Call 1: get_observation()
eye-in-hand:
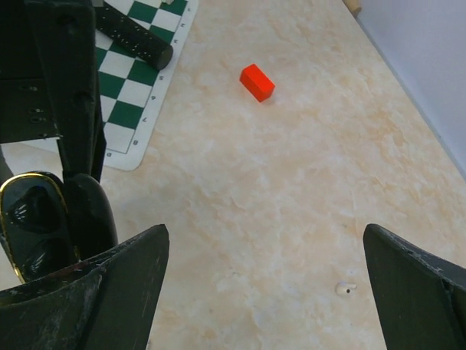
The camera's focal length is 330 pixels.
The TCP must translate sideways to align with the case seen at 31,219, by 9.2cm left.
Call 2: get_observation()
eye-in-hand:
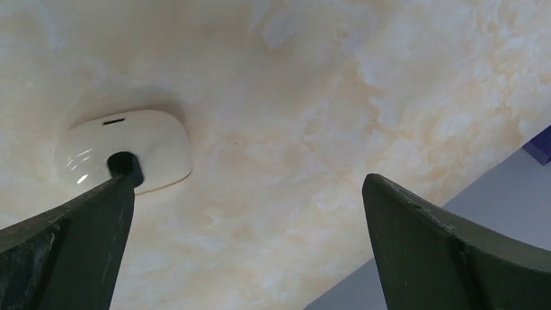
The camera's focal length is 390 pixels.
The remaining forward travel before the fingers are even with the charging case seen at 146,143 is 2.3cm.
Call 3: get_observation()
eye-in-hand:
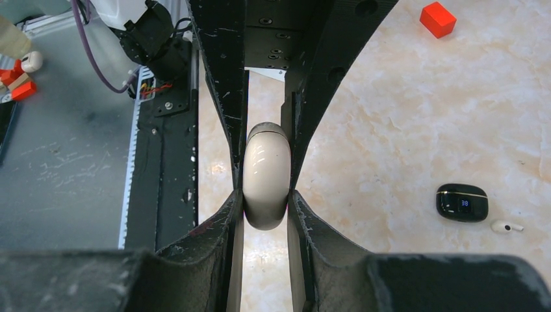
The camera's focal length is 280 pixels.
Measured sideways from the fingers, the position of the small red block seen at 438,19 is 25.5cm right.
